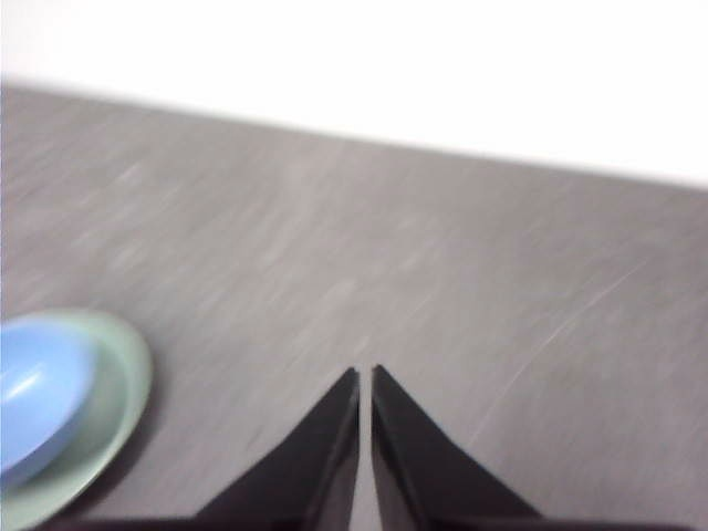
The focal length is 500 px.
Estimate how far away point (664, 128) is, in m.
0.680
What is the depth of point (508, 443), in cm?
41.9
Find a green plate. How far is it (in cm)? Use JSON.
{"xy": [124, 365], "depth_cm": 43.9}
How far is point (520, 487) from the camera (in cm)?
39.2
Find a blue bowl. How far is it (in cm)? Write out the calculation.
Position in the image: (48, 360)
Endpoints: (48, 321), (48, 464)
Size in pixels = 464 - 321 = 143 px
Real size ~ 11.4 cm
Distance = focal length * real size / size in pixels = 500 * 11.4 / 143 = 39.9 cm
